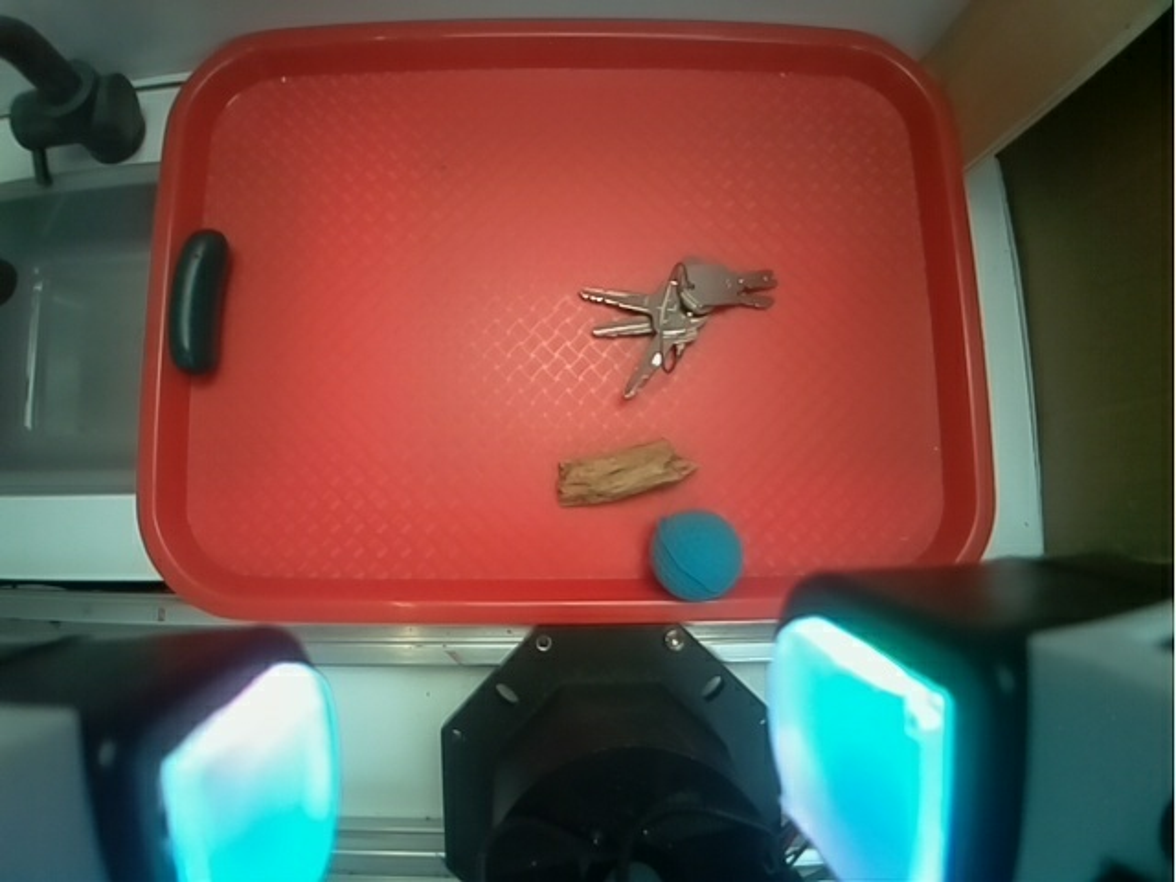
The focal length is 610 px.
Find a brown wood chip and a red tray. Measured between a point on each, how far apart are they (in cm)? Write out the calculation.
Brown wood chip: at (625, 474), depth ≈ 28.8 cm
Red tray: at (366, 113), depth ≈ 30.7 cm
Offset across the image ≈ 22.9 cm
Depth offset = 30.7 - 28.8 = 1.9 cm
Distance = √(offset across the image² + depth offset²) = √(22.9² + 1.9²) = 23.0 cm
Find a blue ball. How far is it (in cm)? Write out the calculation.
Position in the image: (699, 555)
Opposite edges: (651, 556), (743, 556)
Size in the image = 743 - 651 = 92 px
Real size ≈ 4.0 cm
Depth = focal length · real size / size in the image = 610 · 4.0 / 92 = 26.5 cm
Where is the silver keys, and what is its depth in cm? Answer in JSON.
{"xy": [673, 307], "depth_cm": 29.9}
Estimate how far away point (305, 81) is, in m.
0.309
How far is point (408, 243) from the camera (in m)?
0.301
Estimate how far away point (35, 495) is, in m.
0.289
